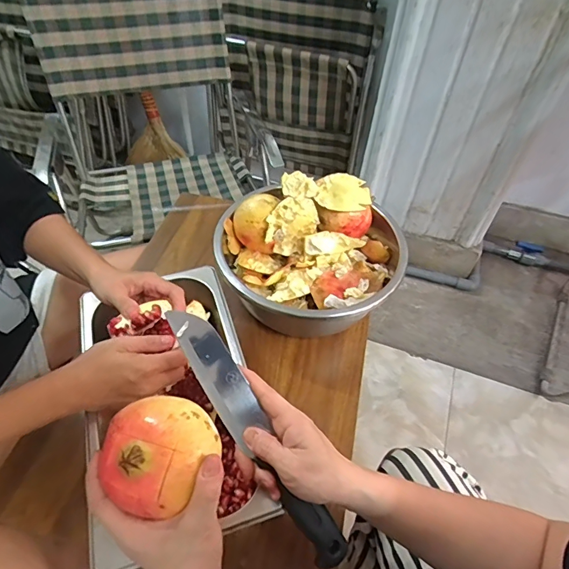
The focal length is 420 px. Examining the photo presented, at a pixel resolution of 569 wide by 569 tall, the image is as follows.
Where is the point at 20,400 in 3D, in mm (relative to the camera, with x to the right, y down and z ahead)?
(-252, 110, 398)

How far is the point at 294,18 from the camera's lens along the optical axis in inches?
45.79

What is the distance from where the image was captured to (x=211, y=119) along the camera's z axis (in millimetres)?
1396

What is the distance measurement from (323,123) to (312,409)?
0.972 meters

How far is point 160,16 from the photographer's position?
1.030 meters

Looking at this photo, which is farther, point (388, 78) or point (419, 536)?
point (388, 78)

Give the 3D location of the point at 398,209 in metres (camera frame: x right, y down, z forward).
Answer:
(0.335, -0.219, 1.221)

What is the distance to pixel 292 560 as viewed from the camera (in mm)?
439

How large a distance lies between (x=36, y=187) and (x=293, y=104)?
0.828 metres

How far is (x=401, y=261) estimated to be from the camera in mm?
578

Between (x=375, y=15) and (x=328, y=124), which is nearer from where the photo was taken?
(x=375, y=15)

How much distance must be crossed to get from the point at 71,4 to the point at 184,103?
1.508 feet

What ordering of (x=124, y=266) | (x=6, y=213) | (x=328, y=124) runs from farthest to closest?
(x=328, y=124), (x=124, y=266), (x=6, y=213)

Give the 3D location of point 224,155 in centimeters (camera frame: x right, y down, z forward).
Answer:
(-17.9, -38.8, 125.3)

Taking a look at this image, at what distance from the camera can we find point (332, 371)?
0.581 metres

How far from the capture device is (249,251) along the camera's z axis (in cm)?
63.4

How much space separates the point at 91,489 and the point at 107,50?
1.053 metres

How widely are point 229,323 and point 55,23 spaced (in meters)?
0.906

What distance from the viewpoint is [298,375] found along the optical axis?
22.56 inches

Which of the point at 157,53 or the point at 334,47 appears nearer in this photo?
the point at 157,53

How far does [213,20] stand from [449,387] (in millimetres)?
1117

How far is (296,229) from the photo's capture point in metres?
0.594

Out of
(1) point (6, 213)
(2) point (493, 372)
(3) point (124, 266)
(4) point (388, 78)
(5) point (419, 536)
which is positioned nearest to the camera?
(5) point (419, 536)
